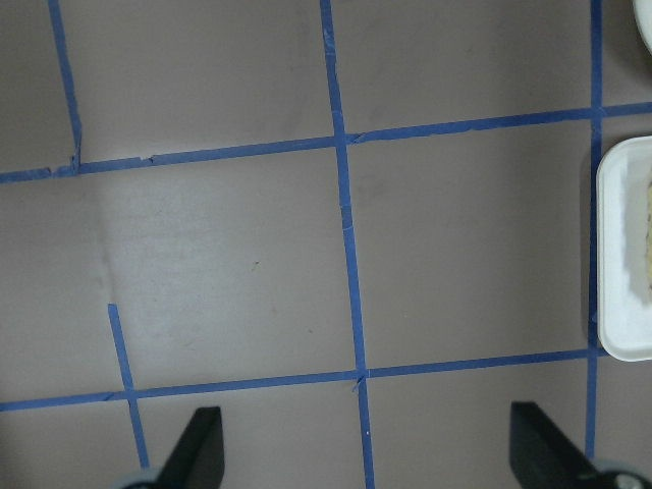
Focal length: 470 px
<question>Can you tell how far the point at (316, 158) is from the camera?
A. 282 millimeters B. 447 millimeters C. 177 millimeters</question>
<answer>B</answer>
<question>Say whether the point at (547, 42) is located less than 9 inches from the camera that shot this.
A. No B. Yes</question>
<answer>A</answer>
